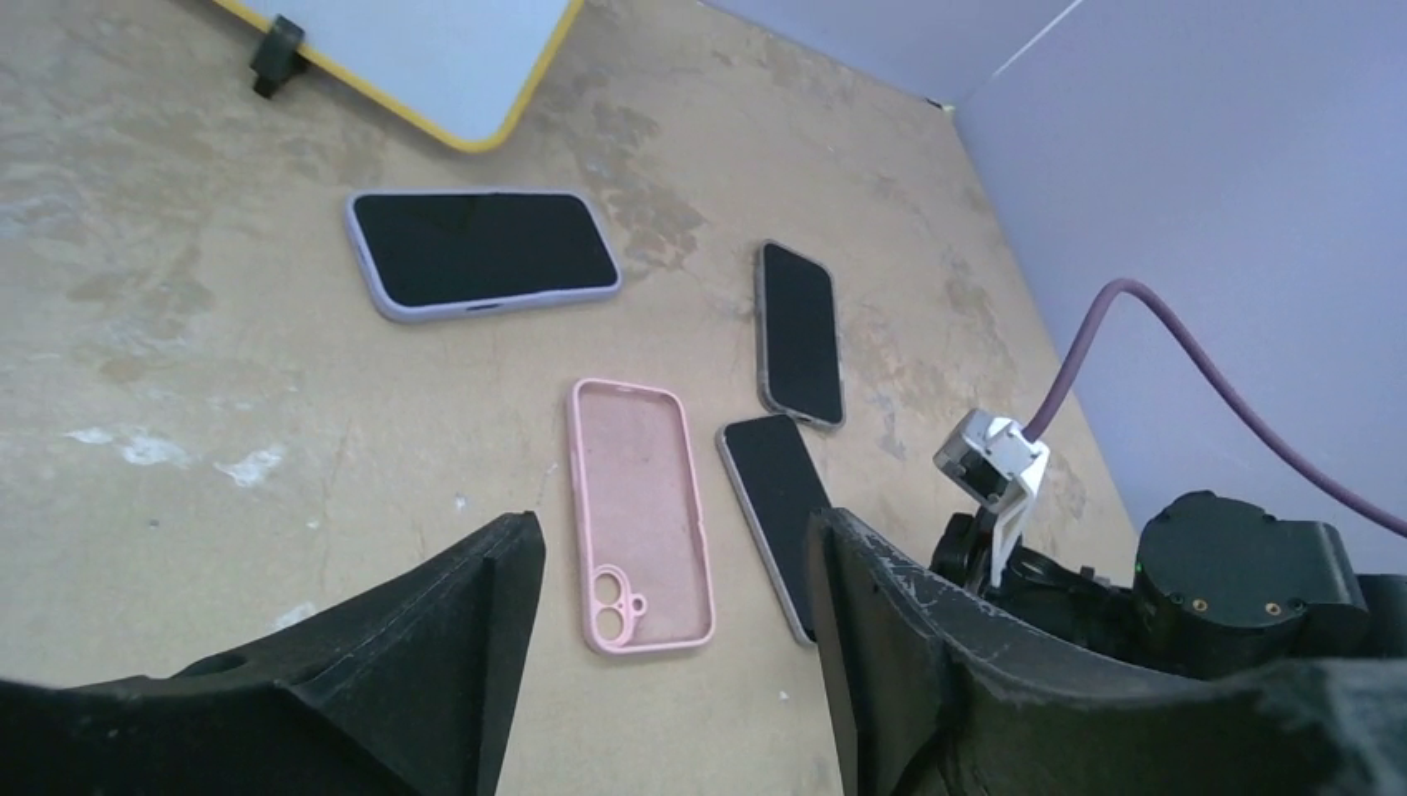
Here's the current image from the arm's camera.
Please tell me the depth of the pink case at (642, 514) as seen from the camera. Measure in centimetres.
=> 40.2 cm
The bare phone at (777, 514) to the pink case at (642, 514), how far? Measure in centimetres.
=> 9.6 cm
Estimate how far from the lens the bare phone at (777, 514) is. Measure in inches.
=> 17.9 in
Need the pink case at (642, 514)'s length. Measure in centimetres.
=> 15.6 cm
